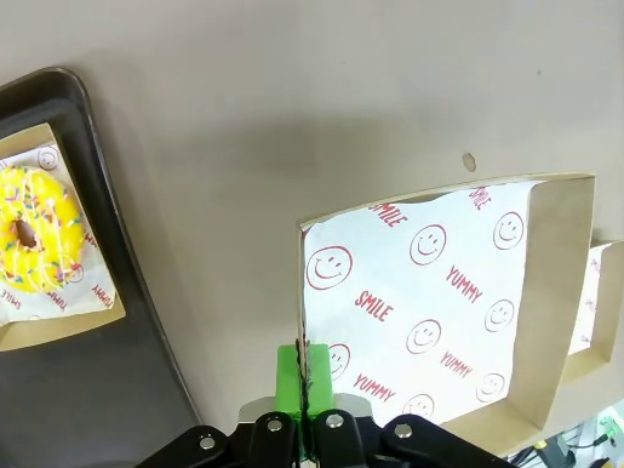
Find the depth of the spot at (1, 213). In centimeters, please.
Approximately 24.5 centimeters.
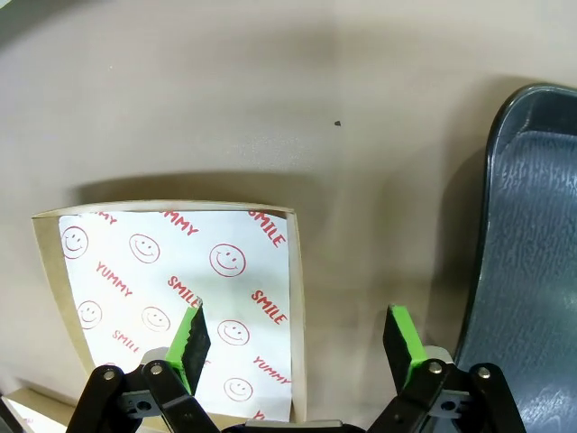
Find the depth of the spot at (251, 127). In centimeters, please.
Approximately 13.2 centimeters.
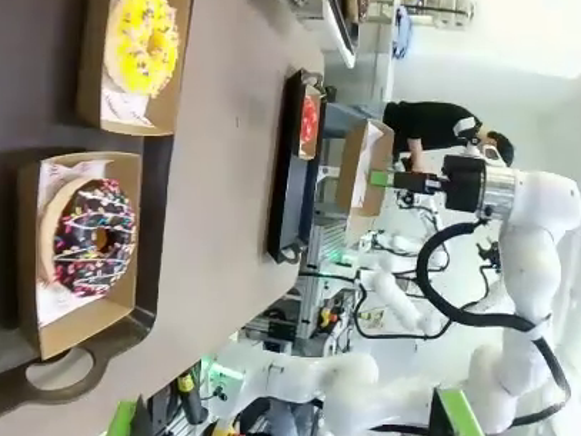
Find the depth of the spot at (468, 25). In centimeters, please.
Approximately 452.9 centimeters.
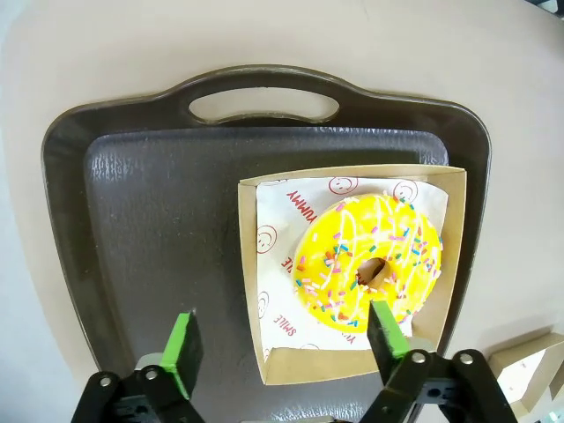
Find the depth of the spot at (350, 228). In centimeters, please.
Approximately 16.8 centimeters.
